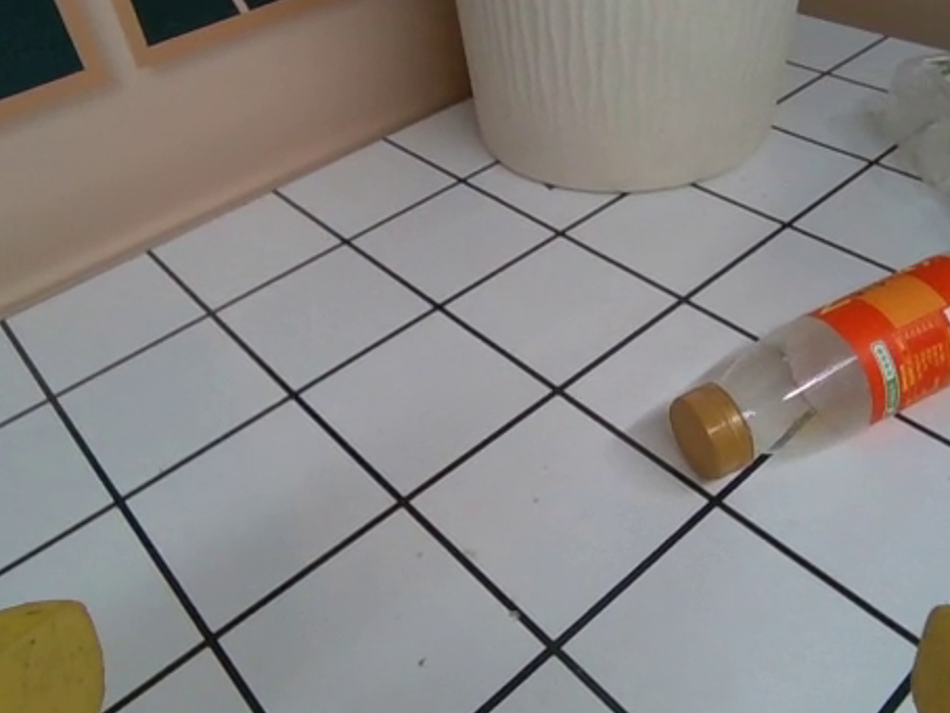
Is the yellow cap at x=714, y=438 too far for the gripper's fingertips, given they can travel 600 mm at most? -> No
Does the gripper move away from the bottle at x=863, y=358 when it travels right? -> No
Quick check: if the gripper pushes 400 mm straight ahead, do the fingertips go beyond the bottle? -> Yes
